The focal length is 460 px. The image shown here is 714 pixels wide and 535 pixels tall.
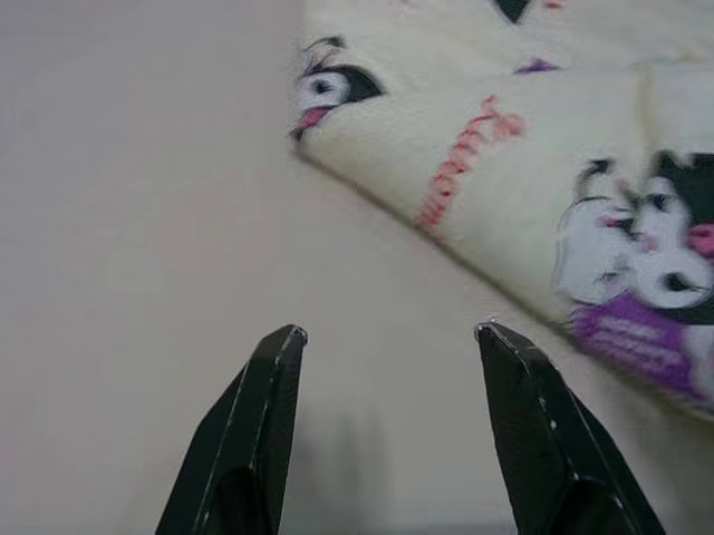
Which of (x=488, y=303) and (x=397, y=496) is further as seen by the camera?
(x=488, y=303)

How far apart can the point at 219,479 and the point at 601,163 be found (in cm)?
40.7

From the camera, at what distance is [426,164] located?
41.5 centimetres

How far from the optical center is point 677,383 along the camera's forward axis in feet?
1.117

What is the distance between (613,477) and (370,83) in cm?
48.0

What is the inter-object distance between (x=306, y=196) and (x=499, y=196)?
19.2 cm

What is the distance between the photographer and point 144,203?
0.453m

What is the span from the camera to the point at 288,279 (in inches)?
16.44

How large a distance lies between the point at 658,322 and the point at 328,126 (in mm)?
331

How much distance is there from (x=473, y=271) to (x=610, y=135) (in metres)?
0.168

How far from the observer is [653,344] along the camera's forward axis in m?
0.342

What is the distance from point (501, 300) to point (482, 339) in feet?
1.075

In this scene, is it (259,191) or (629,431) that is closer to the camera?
(629,431)

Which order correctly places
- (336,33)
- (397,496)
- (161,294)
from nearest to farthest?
(397,496), (161,294), (336,33)

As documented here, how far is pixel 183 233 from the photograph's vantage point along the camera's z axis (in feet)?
1.434

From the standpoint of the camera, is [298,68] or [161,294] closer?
[161,294]

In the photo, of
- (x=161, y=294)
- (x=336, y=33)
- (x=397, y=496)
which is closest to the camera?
(x=397, y=496)

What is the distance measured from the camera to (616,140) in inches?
15.63

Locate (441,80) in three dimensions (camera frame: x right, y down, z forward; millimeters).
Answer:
(89, -207, 512)

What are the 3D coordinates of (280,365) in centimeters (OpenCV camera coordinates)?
(-1.6, 1.9, 8.9)

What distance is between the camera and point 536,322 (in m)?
0.410

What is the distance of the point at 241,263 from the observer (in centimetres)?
42.3

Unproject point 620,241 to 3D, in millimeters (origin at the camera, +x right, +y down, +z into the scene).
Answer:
(204, -19, 359)
